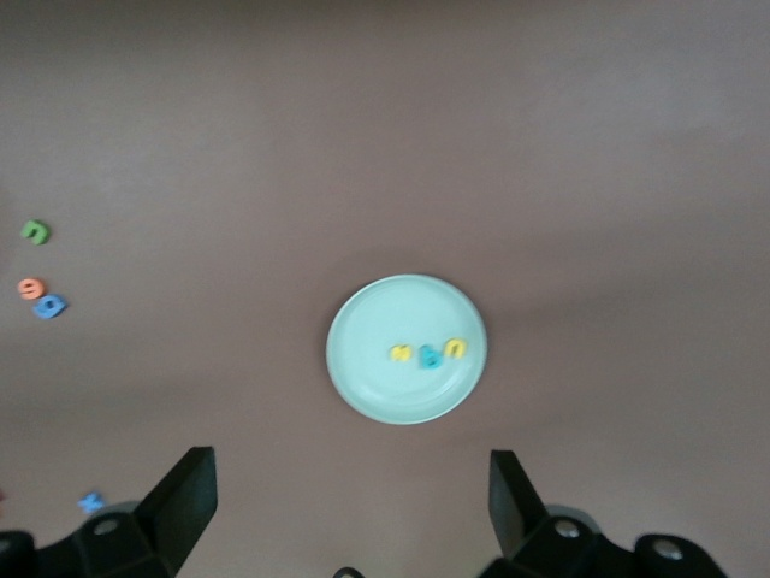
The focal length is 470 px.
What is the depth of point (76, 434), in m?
0.619
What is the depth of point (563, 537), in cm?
10.1
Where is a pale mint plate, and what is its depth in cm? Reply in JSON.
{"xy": [410, 313], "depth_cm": 59.6}
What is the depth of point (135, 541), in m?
0.103
